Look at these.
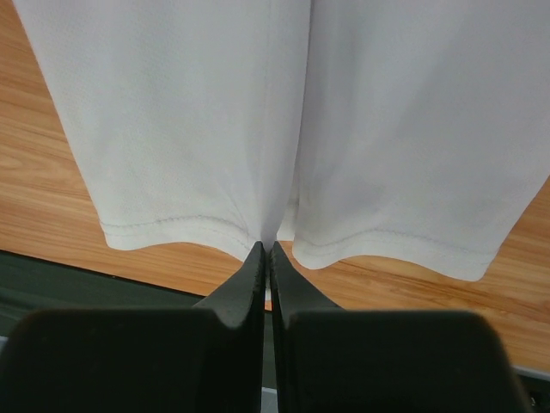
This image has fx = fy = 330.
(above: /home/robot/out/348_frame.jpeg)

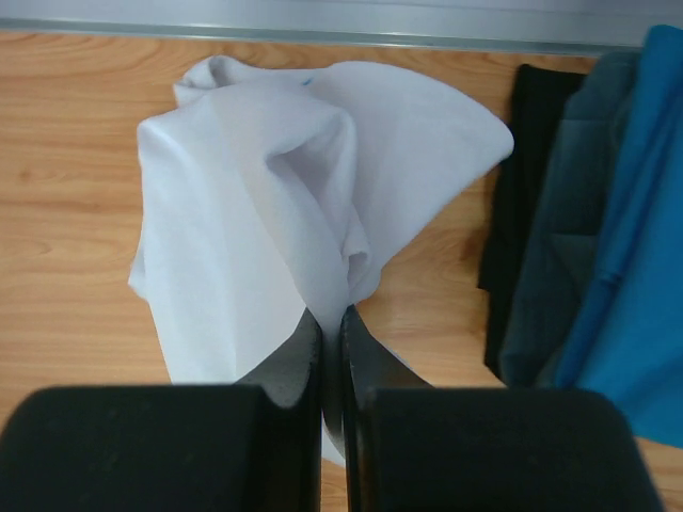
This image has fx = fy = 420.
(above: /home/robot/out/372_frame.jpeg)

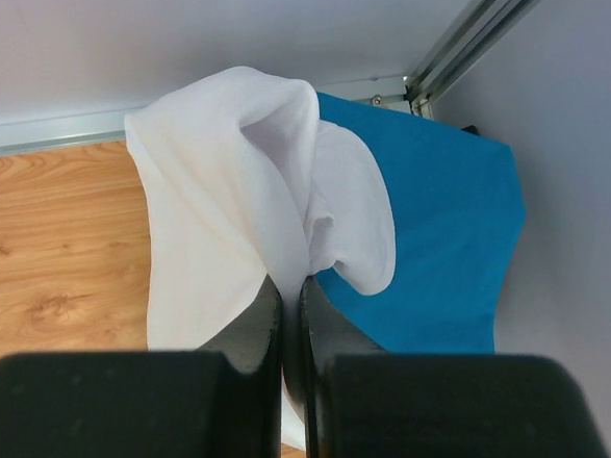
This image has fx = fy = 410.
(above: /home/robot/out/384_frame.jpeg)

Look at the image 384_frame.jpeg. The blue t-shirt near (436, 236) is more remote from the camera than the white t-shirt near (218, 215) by 15 centimeters.
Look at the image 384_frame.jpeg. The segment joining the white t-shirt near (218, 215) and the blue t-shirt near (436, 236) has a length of 20 centimeters.
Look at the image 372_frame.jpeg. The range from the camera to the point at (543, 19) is 27 centimeters.
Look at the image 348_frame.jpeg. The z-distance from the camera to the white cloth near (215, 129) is 15 centimeters.
